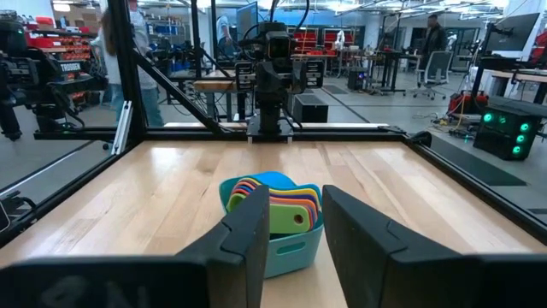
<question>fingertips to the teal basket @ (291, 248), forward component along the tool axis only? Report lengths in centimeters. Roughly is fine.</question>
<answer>14 cm</answer>
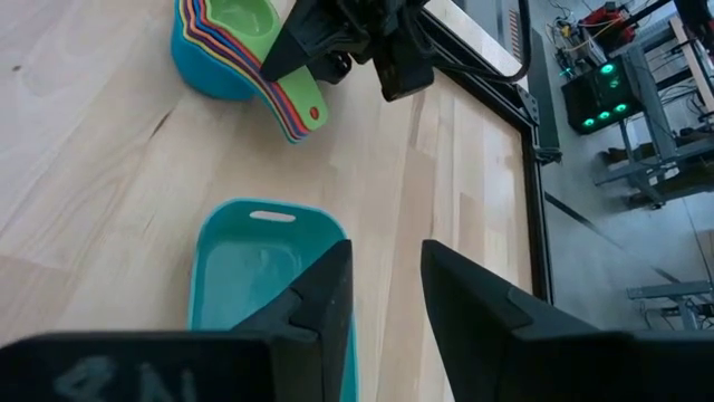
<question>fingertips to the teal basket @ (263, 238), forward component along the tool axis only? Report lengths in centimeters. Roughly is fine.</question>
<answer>16 cm</answer>
